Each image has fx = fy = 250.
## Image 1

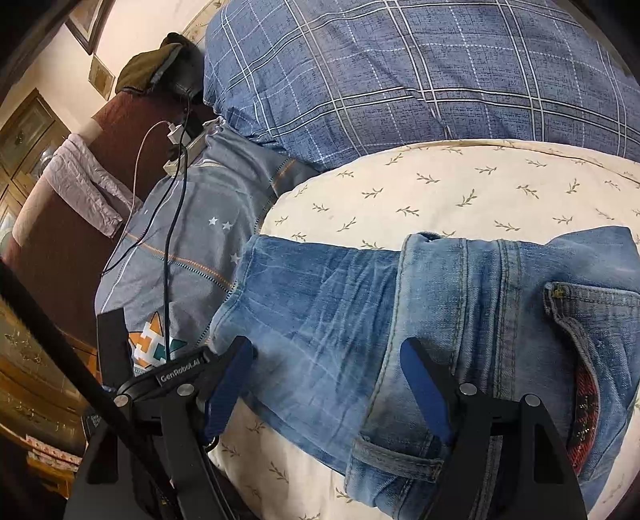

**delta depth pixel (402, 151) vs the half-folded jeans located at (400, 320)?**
about 0.151 m

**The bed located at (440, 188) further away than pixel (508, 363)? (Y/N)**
Y

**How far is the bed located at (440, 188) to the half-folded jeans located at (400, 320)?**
about 0.174 m

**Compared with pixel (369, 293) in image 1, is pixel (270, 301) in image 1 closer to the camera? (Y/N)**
N

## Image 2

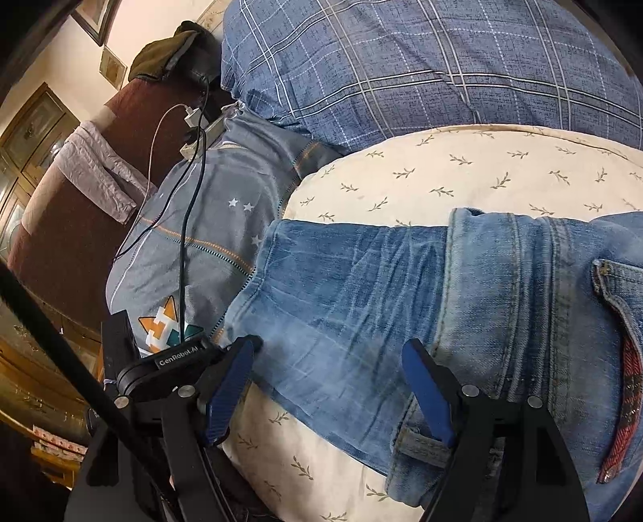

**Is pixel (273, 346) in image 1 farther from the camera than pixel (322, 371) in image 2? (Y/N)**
Y

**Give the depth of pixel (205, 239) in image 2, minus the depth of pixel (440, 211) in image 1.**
0.127 m

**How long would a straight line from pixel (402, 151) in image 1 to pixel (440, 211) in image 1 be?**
about 0.120 m

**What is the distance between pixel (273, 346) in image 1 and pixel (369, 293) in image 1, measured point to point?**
about 0.107 m

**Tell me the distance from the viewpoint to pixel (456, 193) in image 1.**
about 0.222 m

